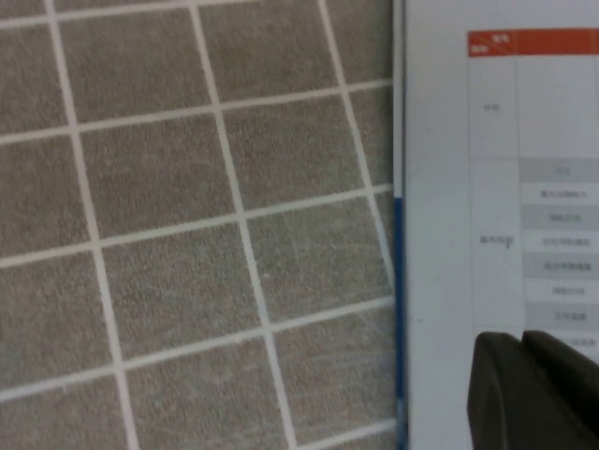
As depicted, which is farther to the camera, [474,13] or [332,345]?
[474,13]

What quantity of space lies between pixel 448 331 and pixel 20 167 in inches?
7.16

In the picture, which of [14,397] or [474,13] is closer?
[14,397]

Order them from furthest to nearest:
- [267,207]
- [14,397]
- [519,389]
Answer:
[267,207] → [14,397] → [519,389]

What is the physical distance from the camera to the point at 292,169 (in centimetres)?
24.1

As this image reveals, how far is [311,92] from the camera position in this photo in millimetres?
250

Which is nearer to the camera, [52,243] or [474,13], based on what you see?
[52,243]

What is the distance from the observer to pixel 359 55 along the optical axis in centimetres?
25.8

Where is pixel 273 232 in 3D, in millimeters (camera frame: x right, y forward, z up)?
(-9, 234, 0)

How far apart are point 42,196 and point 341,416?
0.474 feet

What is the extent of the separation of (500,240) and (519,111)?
0.06 meters

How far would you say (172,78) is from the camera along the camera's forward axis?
0.785 ft

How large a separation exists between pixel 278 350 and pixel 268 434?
0.03 meters

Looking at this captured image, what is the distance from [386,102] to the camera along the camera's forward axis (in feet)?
0.84

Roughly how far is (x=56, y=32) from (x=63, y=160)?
2.17 inches

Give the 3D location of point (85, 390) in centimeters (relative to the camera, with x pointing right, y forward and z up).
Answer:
(-7.7, 20.9, -5.8)

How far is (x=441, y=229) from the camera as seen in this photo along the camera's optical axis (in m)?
0.24

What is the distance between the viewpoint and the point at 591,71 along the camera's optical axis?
265 mm

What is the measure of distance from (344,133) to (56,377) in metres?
0.15

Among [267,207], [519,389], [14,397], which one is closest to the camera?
[519,389]

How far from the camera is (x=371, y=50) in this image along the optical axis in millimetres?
259

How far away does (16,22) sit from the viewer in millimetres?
232

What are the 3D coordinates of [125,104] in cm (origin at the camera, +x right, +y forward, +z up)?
(-7.0, 23.3, 5.3)
